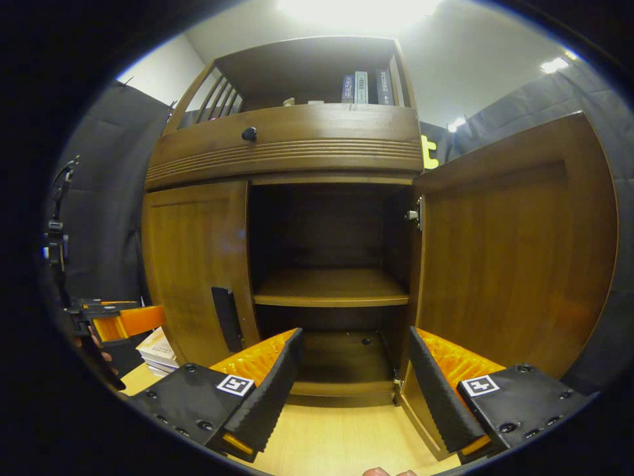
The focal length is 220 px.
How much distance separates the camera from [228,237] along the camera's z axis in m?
0.315

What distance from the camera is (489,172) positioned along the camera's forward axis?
136mm

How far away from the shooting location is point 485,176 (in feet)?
0.473

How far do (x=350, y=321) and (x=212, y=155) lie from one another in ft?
1.942

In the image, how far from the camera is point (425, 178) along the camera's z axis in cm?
26.3

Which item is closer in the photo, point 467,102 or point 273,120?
point 273,120

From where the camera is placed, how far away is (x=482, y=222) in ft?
0.515

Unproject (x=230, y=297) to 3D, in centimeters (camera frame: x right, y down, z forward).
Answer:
(-14.6, 10.7, 31.8)

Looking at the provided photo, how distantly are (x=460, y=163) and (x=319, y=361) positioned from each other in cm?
50.3

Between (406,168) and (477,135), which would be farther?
(477,135)

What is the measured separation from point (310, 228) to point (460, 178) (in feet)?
1.458

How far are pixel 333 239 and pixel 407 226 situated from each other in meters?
0.263

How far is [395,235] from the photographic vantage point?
429 mm

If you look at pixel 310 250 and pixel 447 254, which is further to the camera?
pixel 310 250

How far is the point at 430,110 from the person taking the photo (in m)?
0.949

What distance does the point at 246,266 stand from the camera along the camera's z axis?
315mm

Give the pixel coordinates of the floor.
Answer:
(321, 436)

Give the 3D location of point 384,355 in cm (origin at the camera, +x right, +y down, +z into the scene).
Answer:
(14.5, 31.7, 41.1)
